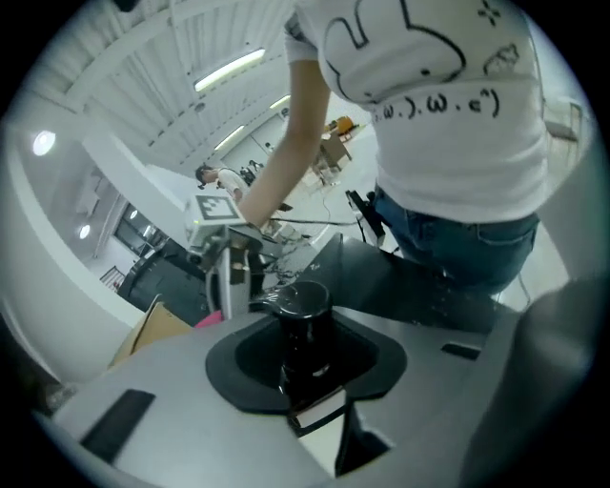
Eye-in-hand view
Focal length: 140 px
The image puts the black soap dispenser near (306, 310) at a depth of nine centimetres.
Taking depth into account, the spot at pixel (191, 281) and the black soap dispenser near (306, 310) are one hundred fifteen centimetres apart.
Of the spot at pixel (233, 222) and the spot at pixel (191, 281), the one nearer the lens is the spot at pixel (233, 222).
